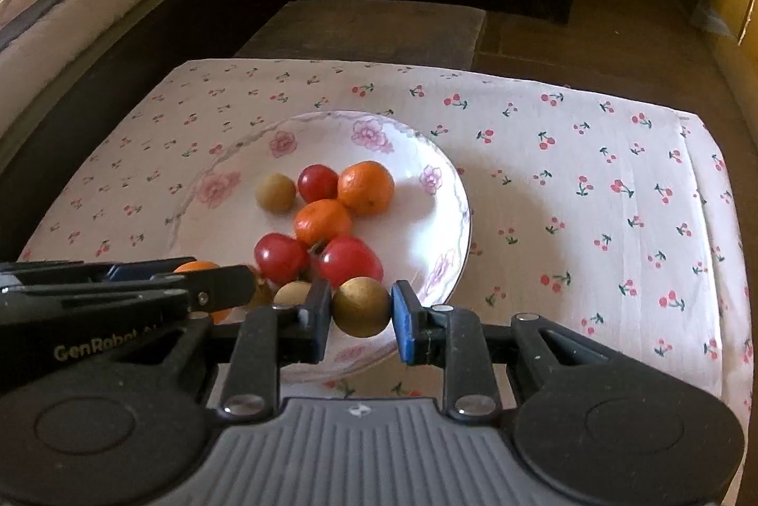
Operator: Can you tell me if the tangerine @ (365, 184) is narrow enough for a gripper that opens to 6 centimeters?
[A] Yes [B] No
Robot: [A]
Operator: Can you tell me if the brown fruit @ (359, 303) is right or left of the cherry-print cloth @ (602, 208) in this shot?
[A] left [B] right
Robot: [A]
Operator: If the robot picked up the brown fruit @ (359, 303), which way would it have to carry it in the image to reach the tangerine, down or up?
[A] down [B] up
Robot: [B]
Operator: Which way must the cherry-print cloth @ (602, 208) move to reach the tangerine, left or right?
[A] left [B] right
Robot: [A]
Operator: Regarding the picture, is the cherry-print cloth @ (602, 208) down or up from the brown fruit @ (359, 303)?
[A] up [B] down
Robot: [A]
